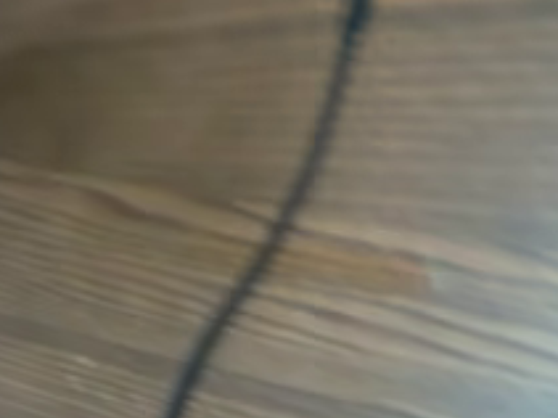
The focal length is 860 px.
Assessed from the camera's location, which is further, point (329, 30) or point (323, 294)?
point (329, 30)

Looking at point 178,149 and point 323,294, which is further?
point 178,149

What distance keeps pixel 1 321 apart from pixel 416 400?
0.701ft

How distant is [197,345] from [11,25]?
0.660 feet

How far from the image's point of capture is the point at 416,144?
34.9 cm

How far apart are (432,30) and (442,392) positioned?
0.148 m

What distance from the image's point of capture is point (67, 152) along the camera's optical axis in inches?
16.99

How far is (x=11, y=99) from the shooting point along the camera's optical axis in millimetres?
455

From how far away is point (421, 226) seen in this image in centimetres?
34.0

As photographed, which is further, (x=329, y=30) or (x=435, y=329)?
(x=329, y=30)

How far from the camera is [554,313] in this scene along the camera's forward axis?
0.309 meters

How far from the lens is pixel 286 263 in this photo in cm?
36.5

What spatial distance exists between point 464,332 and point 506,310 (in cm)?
1.8

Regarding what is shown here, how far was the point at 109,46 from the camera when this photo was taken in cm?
43.3

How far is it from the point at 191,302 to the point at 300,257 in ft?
0.182

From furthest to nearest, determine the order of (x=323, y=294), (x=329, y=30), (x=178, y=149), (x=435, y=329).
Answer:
(x=178, y=149), (x=329, y=30), (x=323, y=294), (x=435, y=329)

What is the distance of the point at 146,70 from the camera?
1.375ft

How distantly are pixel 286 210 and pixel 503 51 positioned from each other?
0.364 feet

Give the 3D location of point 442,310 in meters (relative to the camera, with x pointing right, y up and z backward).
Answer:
(0.065, -0.040, -0.329)

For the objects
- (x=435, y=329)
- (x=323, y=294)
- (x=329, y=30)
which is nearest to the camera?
(x=435, y=329)

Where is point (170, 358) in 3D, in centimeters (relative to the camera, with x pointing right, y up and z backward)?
(-4.6, -6.6, -38.3)

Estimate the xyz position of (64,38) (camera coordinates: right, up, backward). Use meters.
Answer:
(-0.103, 0.083, -0.446)

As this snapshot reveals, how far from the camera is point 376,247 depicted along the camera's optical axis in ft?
1.139
